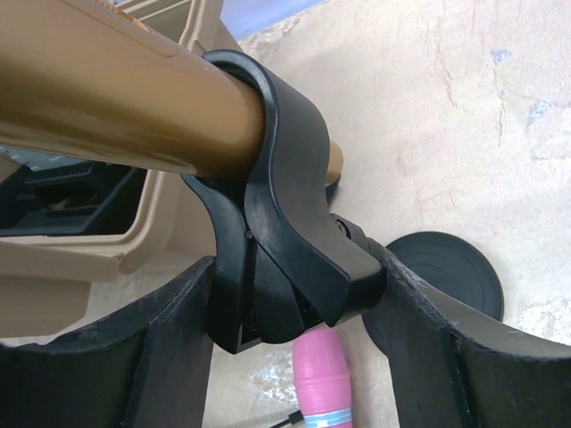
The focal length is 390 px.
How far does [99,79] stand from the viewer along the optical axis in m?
0.085

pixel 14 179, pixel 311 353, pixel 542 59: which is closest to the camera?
pixel 311 353

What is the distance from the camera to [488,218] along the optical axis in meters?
0.309

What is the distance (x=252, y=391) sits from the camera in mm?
355

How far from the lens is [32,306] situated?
0.612 ft

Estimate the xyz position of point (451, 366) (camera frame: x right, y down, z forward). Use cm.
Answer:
(3.4, 3.1, 7.6)

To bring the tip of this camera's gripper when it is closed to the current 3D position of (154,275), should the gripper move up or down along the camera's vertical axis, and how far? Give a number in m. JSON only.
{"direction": "down", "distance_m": 0.045}

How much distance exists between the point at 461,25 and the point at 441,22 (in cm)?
2.2

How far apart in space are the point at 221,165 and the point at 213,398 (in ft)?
1.046

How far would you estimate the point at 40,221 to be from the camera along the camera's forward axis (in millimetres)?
507

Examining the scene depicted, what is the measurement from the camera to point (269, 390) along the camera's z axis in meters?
0.348

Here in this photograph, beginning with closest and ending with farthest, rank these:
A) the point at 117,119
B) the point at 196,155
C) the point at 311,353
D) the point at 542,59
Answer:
the point at 117,119 < the point at 196,155 < the point at 311,353 < the point at 542,59

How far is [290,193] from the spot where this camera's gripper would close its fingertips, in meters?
0.043

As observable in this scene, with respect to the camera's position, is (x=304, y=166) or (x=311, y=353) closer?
(x=304, y=166)

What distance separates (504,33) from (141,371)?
42.1 centimetres

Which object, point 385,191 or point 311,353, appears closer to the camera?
point 311,353

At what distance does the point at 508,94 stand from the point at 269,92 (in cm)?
30.4

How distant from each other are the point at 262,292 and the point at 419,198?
253 millimetres

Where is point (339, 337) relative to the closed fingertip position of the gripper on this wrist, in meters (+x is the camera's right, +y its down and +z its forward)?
(0.042, 0.079, 0.186)

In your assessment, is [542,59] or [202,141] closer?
[202,141]

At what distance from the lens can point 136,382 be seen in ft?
0.242

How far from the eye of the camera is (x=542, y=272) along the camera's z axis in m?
0.278

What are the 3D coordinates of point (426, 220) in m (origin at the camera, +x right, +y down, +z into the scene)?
(0.124, 0.006, 0.333)

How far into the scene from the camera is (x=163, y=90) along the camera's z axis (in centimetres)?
9.7

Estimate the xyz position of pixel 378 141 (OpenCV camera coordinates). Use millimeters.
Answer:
(93, -72, 383)

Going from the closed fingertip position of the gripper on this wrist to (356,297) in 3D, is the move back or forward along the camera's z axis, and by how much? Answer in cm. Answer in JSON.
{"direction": "back", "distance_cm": 3.6}

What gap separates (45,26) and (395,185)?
1.045 ft
